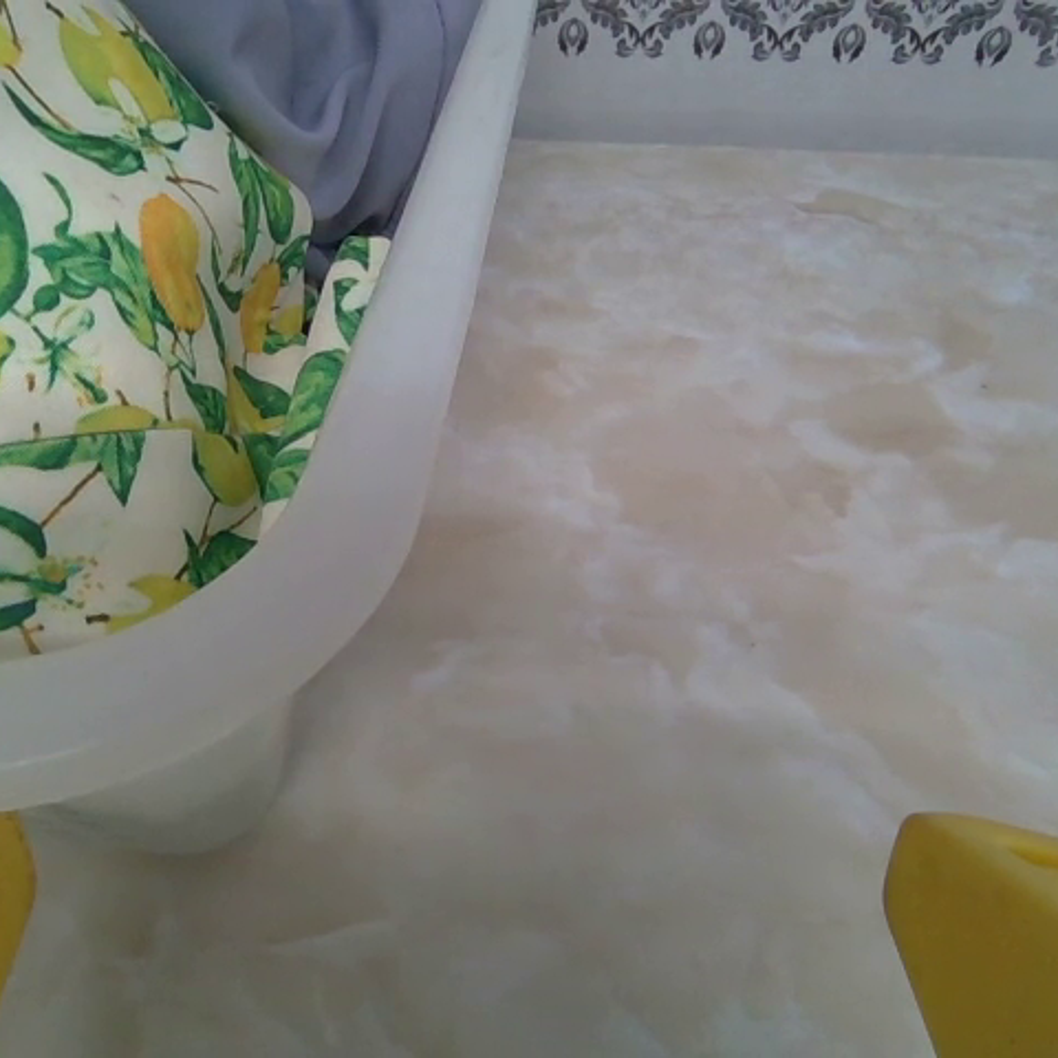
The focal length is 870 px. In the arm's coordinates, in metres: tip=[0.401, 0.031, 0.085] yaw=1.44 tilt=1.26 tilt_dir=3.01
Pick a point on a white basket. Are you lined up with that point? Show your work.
White basket: pixel (366, 499)
Spot straight below the gripper: (452, 1055)
Offset right in the picture ≈ -0.012 m
Offset up in the picture ≈ 0.034 m
Picture right, in the arm's axes = (cos(yaw), sin(yaw)) = (cos(1.44), sin(1.44)) = (0.130, 0.991)
Picture up, in the arm's axes = (-sin(yaw), cos(yaw)) = (-0.991, 0.130)
Move = offset right × picture right + offset up × picture up = -0.012 × (0.130, 0.991) + 0.034 × (-0.991, 0.130) = (-0.035, -0.007) m
Target = tip + move = (0.401, 0.031) + (-0.035, -0.007) = (0.366, 0.024) m
Length of the move = √((-0.035)² + (-0.007)²) = 0.036 m
Lined up (within 0.02 m)? 0.036 ≥ 0.02, so no
